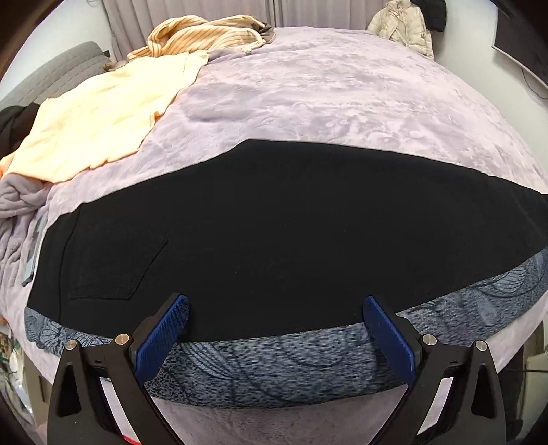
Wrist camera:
Is the separation between the surface at x=294, y=192 and the camera under 27 cm?
yes
When you look at this picture and think about how far things are from the camera, which would you say is nearer, the surface at x=334, y=331 or the surface at x=121, y=162?
the surface at x=334, y=331
Looking at this photo, would you say the surface at x=170, y=151 is nearer to the camera than the surface at x=280, y=285?
no
The surface at x=426, y=117 — depth? In centimetres, please.
around 23.5 cm
How far is the surface at x=287, y=138 from where the picture was taken? In centimetres, please.
around 21.6 cm
Work out how far the surface at x=121, y=162 is from the surface at x=287, y=138. In centimetres, please.
around 24.6 cm
Kindly provide the distance between the surface at x=334, y=331 and the surface at x=170, y=151. In centimetres, please.
around 26.4 cm
